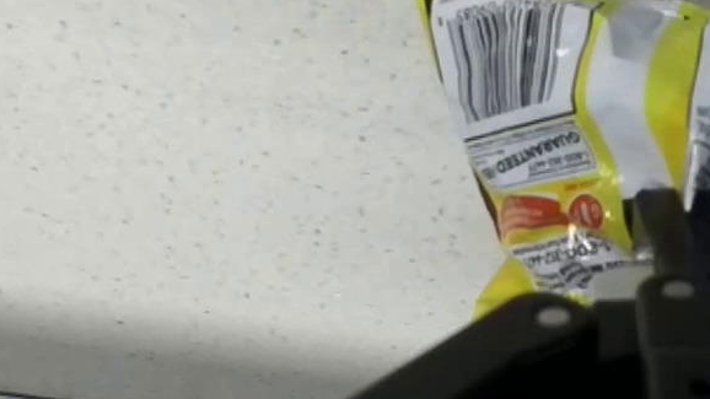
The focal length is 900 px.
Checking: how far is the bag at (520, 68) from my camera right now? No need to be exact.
7in
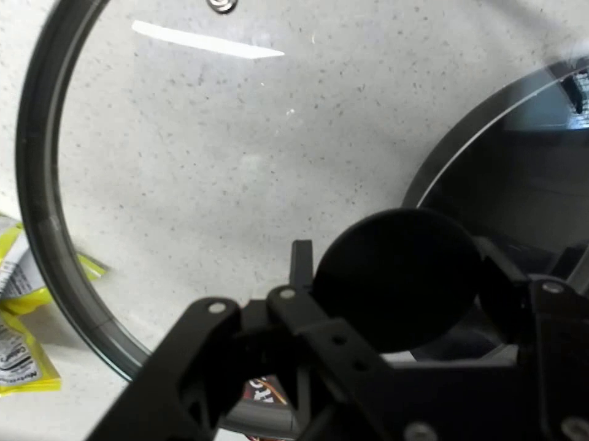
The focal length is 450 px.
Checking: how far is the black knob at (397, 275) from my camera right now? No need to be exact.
6in
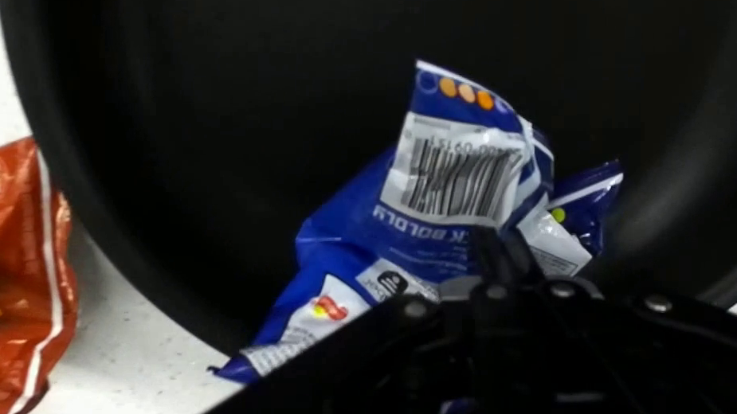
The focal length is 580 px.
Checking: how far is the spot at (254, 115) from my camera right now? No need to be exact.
9in
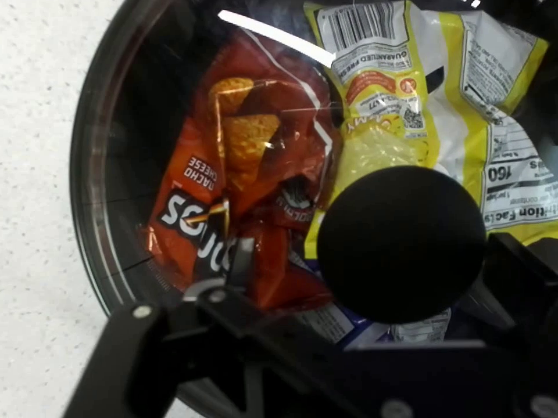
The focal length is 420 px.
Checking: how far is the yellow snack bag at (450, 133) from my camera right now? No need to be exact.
7in
